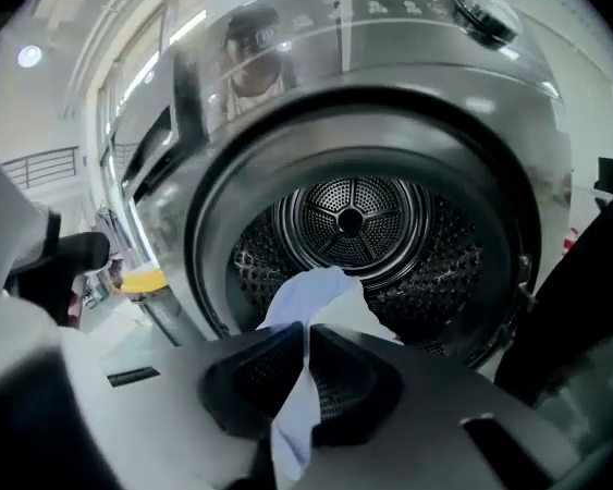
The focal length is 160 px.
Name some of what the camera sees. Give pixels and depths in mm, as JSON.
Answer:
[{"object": "drum", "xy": [353, 219], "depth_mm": 584}]

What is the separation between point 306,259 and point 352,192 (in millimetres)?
316

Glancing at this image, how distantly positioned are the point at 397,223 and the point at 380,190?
0.138 m

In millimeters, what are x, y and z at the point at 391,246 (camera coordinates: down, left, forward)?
(8, -321, 580)

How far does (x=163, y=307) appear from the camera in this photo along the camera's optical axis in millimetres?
473

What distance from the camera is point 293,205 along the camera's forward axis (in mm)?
594

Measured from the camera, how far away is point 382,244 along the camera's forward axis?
58.9cm

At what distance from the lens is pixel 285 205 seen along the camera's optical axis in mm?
588

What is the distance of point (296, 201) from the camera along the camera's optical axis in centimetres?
59.1

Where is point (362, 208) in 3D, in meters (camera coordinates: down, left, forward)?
(-0.130, -0.199, 0.562)

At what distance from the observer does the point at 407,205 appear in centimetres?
50.5

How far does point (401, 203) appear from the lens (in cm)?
51.4

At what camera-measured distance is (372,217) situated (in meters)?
0.563

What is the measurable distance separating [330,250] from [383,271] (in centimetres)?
22.9

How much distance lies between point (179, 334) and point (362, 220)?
2.849 ft
